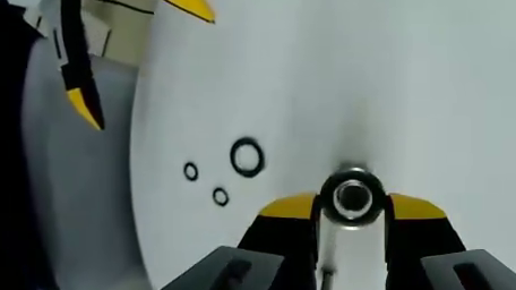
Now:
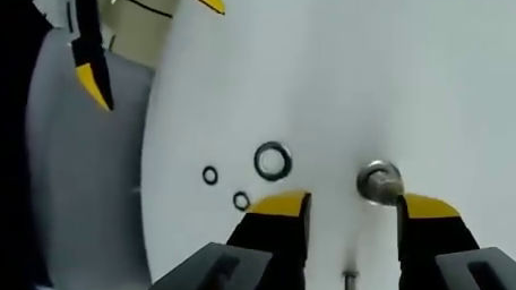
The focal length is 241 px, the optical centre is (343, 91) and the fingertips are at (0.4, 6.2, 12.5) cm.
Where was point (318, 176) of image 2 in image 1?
[296, 172]
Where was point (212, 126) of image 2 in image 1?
[191, 122]
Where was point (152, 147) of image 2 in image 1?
[139, 145]
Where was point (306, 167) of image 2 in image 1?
[284, 163]
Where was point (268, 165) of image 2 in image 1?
[244, 161]
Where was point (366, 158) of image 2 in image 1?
[346, 155]
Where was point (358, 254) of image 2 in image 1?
[335, 250]
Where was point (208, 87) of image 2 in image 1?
[188, 84]
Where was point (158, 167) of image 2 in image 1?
[145, 164]
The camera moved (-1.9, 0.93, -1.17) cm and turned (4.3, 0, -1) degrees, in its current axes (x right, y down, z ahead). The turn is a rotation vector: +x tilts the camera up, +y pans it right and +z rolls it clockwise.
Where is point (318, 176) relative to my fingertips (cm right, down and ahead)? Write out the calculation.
Same point in image 1: (296, 172)
Lens distortion: small
Corrected for the turn = (296, 172) rotated by (-4.3, 0, 1) degrees = (293, 192)
Disparity in x = 293 − 318 = -25 px
Pixels from centre = 293 − 343 = -50 px
Depth = (focal length × move right − pixels from centre × move ahead) / disparity = (241 × (-1.9) − (-50) × (-1.17)) / (-25) = (-457.9 − 58.5) / (-25) = -516.4 / (-25) = 20.7 cm
Right of the camera ≈ -2.2 cm
Down from the camera ≈ 7.6 cm
From the fingertips = (right, down, depth) − fingertips = (-2.2, 7.6, 20.7) − (0.4, 6.2, 12.5) = (-2.6, 1.4, 8.2) cm
If I closed now, would that point be between the fingertips? no
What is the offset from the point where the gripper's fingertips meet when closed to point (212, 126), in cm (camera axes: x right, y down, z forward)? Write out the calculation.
Same point in image 1: (191, 122)
Lens distortion: too large to triangulate
Depth by eye ≈ 20.9 cm
Right of the camera ≈ -12.8 cm
Down from the camera ≈ 3.4 cm
From the fingertips = (right, down, depth) − fingertips = (-12.8, 3.4, 20.9) − (0.4, 6.2, 12.5) = (-13.2, -2.8, 8.4) cm
If I closed now, would that point be between the fingertips? no
